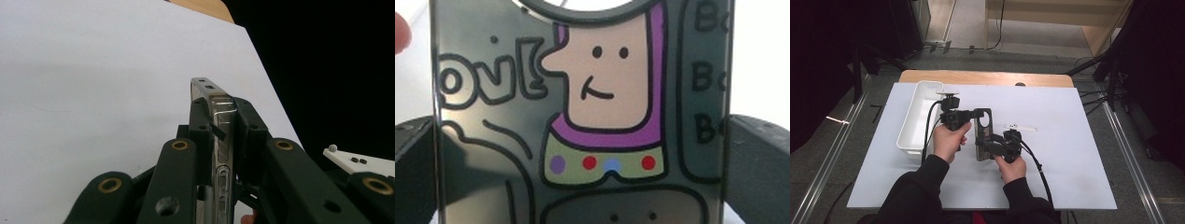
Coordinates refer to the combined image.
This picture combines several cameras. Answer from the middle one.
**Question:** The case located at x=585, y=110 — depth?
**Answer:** Close to 9.9 cm.

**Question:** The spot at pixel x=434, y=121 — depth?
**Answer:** Close to 8.5 cm.

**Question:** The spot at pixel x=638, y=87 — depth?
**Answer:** Close to 10.1 cm.

